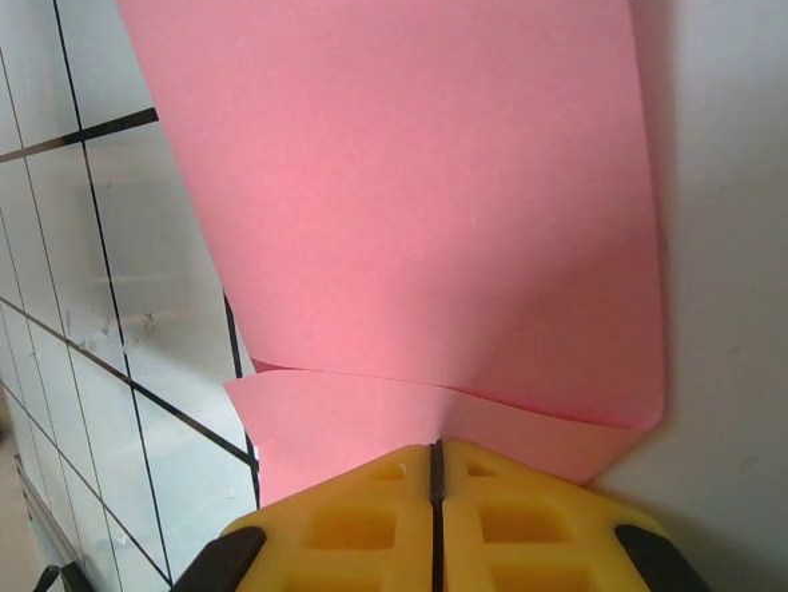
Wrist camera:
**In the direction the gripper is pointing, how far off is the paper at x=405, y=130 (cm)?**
1.4 centimetres

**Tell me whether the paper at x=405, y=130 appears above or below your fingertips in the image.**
above

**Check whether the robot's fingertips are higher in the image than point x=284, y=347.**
no

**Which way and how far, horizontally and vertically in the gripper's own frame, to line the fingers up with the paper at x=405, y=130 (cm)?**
left by 0.5 centimetres; up by 5.6 centimetres

